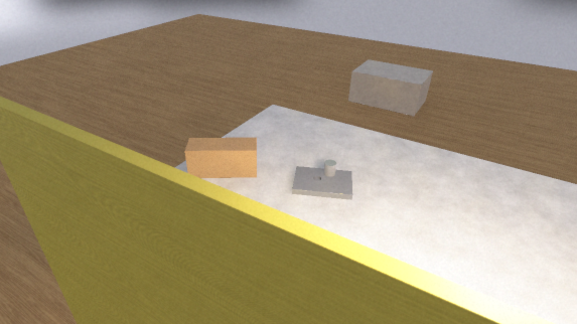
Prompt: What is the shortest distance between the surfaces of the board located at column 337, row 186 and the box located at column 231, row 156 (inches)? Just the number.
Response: 4

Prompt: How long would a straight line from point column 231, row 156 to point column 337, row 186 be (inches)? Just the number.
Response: 11

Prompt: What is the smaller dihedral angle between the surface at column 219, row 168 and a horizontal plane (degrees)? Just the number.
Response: 90

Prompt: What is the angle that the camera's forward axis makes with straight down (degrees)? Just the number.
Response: 58

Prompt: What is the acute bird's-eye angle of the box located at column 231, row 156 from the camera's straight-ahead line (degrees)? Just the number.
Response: 85

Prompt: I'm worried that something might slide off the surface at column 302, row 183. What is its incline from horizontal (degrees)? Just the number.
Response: 0

